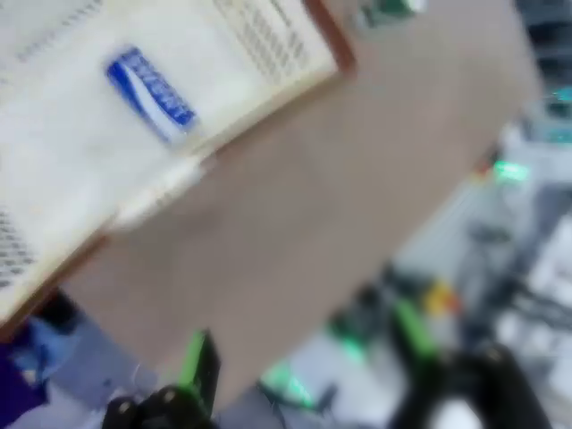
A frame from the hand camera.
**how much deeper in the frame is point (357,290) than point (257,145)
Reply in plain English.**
It's 12.1 cm farther away.

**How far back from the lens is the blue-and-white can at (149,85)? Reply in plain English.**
34.9 cm from the camera.

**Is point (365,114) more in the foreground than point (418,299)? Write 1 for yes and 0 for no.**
1

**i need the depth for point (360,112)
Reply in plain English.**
It's about 49.5 cm away.

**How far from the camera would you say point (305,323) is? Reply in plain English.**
That's 53.5 cm.

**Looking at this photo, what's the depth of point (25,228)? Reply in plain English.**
The camera is 31.5 cm from point (25,228).

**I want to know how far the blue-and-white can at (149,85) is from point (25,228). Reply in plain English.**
Looks like 24.6 cm.

